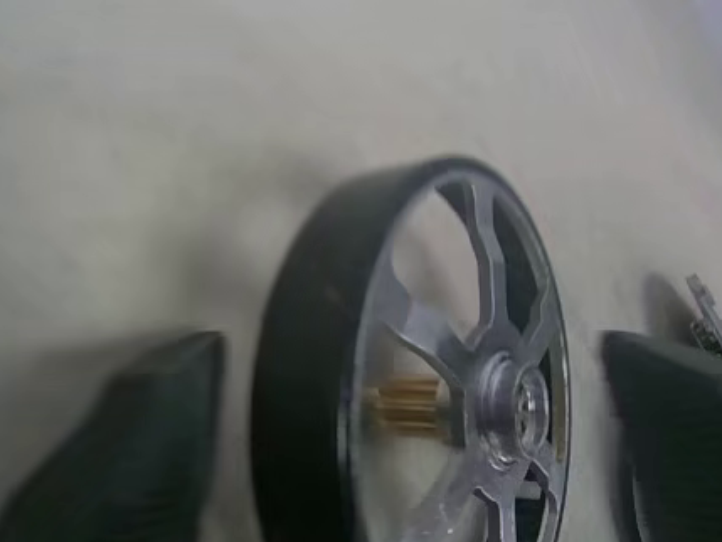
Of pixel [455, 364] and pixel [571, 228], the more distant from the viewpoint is pixel [571, 228].
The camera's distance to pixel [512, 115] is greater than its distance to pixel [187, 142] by 11 cm.
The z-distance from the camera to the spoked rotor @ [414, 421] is 12 cm.
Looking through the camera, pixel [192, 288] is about 10 cm away.
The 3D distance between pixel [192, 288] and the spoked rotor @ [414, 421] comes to 5 cm.
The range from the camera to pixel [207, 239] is 11 cm.
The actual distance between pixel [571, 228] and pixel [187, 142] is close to 15 cm.
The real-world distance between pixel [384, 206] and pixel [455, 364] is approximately 3 cm.
